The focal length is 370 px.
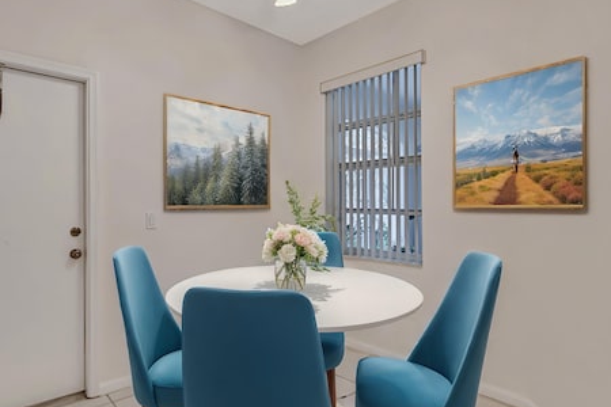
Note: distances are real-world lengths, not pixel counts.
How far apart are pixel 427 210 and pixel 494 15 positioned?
1.28 m

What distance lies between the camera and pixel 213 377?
0.85 meters

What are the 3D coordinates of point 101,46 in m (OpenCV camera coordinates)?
(-1.30, -0.99, 2.27)

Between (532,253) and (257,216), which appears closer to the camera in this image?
(532,253)

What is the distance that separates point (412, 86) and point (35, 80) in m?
2.50

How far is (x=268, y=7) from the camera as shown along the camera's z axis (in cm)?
288

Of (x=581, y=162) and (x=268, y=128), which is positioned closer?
(x=581, y=162)

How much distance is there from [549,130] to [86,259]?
277 cm

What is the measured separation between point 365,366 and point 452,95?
1913 millimetres

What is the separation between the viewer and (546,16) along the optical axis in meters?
2.16

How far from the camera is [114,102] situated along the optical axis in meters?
2.33

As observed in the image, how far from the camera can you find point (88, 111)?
7.22 feet

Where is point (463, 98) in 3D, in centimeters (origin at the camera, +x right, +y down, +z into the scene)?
(101, -68, 254)

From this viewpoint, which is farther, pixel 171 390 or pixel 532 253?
pixel 532 253

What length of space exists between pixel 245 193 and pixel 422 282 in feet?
5.02

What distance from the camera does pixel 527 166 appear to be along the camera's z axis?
2252 millimetres

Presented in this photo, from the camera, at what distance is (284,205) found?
3429 mm

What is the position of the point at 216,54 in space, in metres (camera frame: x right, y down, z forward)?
(-0.71, -1.17, 2.91)

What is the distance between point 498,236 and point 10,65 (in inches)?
118

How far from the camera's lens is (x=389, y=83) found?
303 cm

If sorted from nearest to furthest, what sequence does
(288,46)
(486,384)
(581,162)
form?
1. (581,162)
2. (486,384)
3. (288,46)

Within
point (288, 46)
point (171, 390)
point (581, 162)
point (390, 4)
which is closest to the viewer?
point (171, 390)

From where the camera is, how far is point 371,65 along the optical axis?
3.08m
